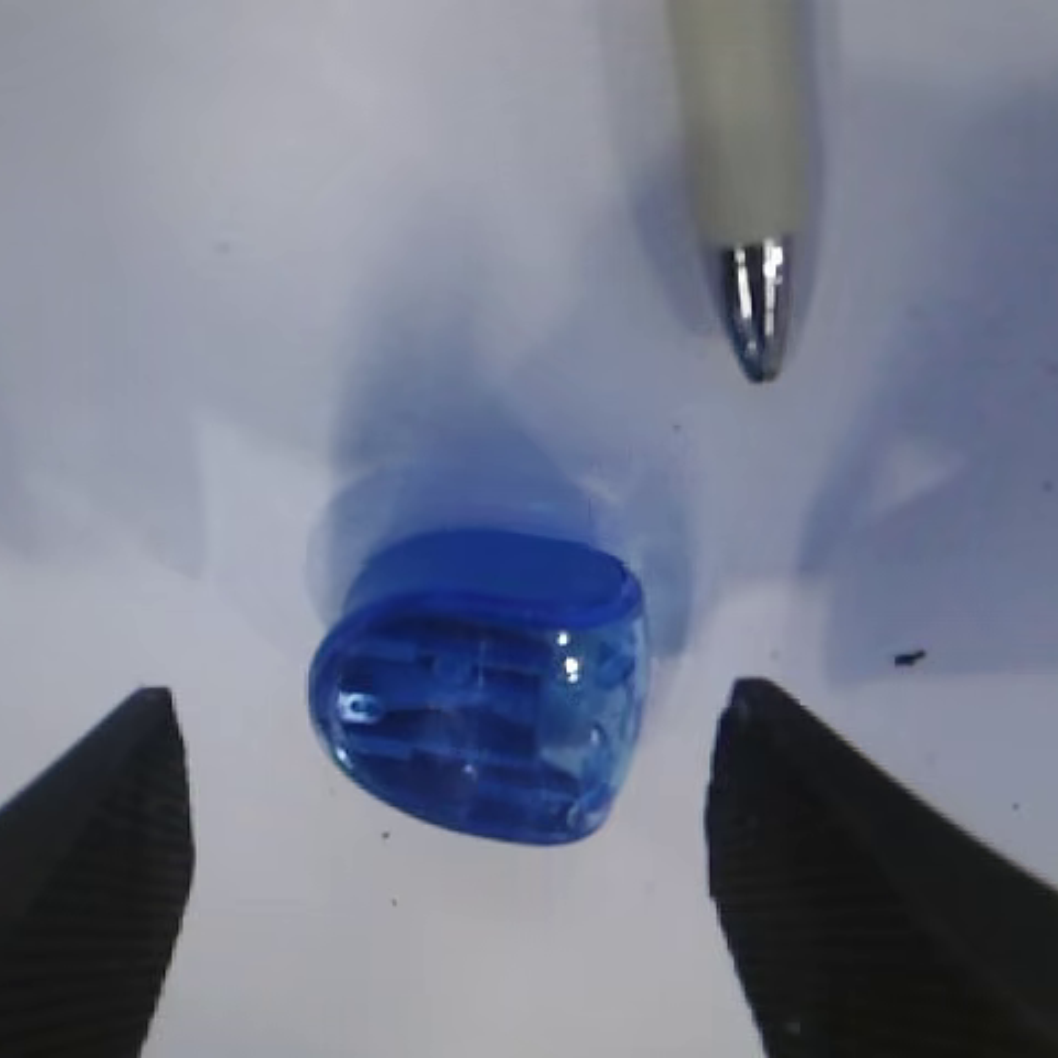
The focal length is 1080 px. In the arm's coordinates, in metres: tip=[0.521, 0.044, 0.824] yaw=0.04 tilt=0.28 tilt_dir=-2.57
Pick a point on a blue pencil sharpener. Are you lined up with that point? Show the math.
Blue pencil sharpener: pixel (481, 695)
Where the gripper would land: (450, 681)
Gap right in the image ≈ 0.003 m
Gap up in the image ≈ -0.001 m
Image right, in the arm's axes = (cos(yaw), sin(yaw)) = (cos(0.04), sin(0.04)) = (0.999, 0.040)
Image up, in the arm's axes = (-sin(yaw), cos(yaw)) = (-0.040, 0.999)
Move = gap right × image right + gap up × image up = 0.003 × (0.999, 0.040) + (-0.001) × (-0.040, 0.999) = (0.003, -0.001) m
Goal = tip + move = (0.521, 0.044) + (0.003, -0.001) = (0.524, 0.043) m
Length of the move = √(0.003² + (-0.001)²) = 0.003 m
Lined up (within 0.02 m)? 0.003 < 0.02, so yes
